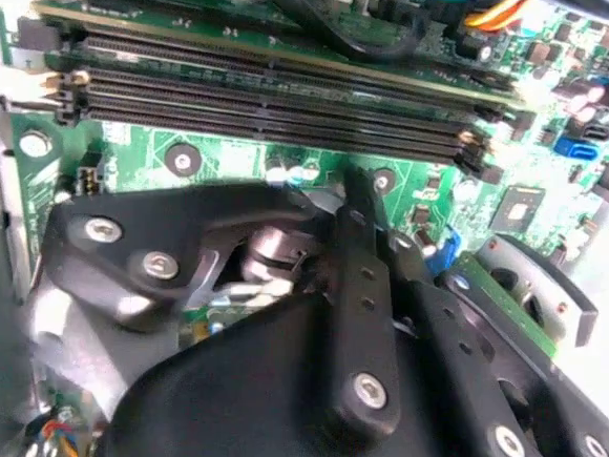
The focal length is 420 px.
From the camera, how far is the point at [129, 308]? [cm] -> It's 7 cm away.
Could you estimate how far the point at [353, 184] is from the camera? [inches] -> About 6 in.
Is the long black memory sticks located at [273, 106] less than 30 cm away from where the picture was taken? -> yes
